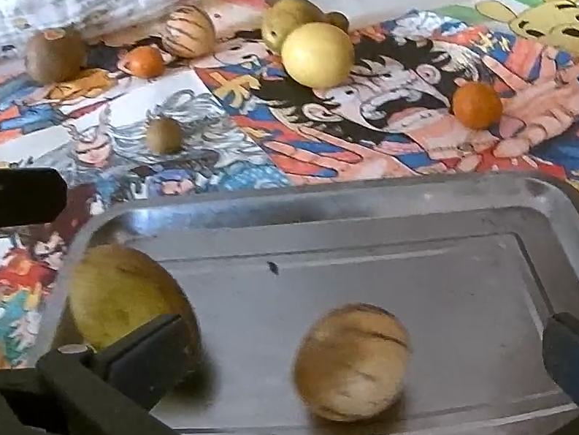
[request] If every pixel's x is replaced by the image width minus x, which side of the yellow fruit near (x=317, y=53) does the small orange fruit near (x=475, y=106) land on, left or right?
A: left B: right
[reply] A
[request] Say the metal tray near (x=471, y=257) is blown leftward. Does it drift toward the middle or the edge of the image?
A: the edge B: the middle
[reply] B
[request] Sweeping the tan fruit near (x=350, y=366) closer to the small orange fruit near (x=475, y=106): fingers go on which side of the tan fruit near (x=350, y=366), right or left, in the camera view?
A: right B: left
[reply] B
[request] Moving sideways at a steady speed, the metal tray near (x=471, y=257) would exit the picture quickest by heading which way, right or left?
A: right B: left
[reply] A
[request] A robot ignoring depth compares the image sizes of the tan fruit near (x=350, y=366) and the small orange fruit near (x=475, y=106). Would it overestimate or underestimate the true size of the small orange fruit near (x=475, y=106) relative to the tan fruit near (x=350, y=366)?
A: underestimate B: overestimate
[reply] A
